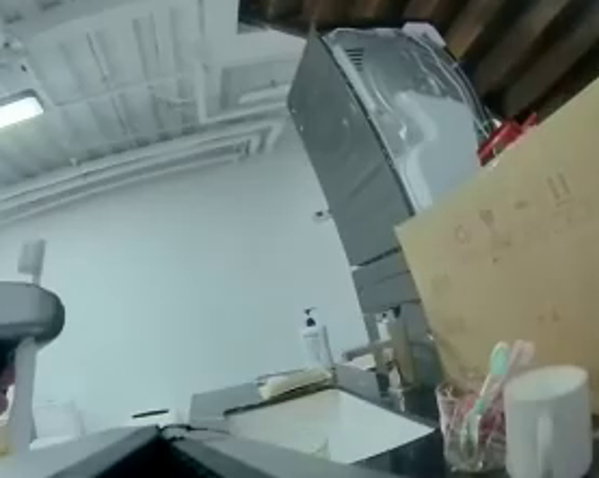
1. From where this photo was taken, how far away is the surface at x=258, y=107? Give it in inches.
98.0 in
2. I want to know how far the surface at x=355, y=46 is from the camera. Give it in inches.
45.8 in
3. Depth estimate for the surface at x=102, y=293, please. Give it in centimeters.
237.2 cm
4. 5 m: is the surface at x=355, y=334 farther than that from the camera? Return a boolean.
false
